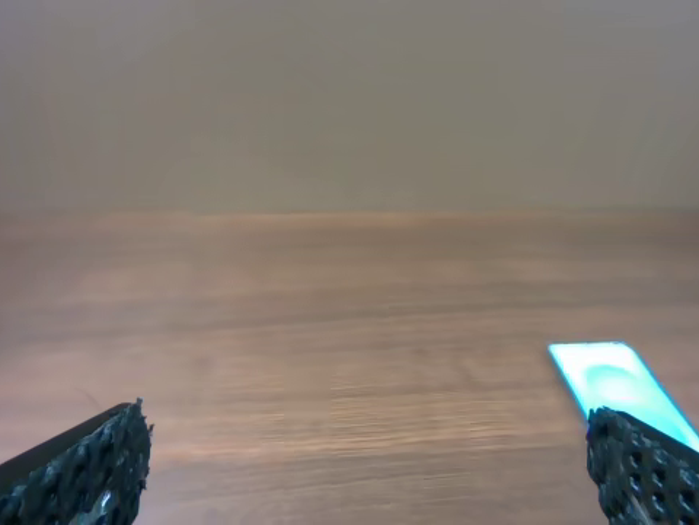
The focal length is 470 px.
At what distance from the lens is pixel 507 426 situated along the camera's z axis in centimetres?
31.5

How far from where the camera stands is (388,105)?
0.567 m

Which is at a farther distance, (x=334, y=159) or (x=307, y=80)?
(x=334, y=159)

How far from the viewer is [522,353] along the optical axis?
38.0 centimetres

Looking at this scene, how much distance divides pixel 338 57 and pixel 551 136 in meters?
0.287

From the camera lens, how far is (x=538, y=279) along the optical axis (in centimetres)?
48.1

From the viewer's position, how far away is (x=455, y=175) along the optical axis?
24.20 inches

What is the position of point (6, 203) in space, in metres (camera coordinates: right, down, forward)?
(-0.424, -0.073, 0.606)

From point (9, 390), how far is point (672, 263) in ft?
2.095

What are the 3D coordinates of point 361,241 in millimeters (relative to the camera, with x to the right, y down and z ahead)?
(15, -25, 555)

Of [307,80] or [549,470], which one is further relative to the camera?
[307,80]

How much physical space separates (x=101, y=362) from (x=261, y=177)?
30.7 cm

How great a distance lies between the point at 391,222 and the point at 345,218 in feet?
0.194

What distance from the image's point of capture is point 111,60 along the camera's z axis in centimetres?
53.1

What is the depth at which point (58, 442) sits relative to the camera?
0.247 ft

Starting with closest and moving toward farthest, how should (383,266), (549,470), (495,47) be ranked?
(549,470)
(383,266)
(495,47)

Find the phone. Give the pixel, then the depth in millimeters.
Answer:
[610, 382], 339 millimeters

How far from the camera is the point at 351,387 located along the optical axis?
349 millimetres
